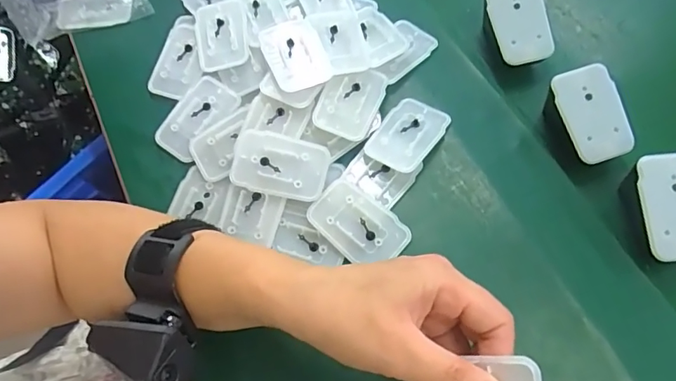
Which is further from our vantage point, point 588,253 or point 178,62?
point 178,62

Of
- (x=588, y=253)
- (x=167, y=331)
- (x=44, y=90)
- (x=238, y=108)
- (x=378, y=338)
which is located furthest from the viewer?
(x=44, y=90)

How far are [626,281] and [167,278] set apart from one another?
296 mm

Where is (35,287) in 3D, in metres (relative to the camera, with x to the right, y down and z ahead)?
(-0.175, 0.056, 0.276)

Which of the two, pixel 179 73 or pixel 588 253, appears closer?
pixel 588 253

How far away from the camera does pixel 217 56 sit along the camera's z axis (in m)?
0.397

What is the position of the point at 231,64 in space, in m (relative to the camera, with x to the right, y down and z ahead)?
(-0.087, -0.103, 0.395)

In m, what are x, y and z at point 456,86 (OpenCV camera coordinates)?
(0.095, -0.083, 0.382)

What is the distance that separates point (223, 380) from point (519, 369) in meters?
0.175

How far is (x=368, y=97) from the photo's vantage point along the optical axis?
37.1 cm

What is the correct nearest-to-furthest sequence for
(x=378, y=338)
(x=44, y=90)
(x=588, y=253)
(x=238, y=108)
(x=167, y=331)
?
1. (x=378, y=338)
2. (x=167, y=331)
3. (x=588, y=253)
4. (x=238, y=108)
5. (x=44, y=90)

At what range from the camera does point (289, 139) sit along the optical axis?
35.4 cm

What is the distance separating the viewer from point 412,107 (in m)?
0.374

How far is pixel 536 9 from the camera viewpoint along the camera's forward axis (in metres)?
0.373

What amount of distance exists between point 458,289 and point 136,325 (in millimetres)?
174

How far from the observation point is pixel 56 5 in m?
0.422

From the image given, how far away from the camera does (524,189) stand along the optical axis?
346mm

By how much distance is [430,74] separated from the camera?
0.393 meters

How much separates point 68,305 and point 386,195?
21.7cm

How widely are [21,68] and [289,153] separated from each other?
42.8cm

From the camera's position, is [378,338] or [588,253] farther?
[588,253]

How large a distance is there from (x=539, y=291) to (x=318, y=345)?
0.179m

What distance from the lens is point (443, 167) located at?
357 millimetres
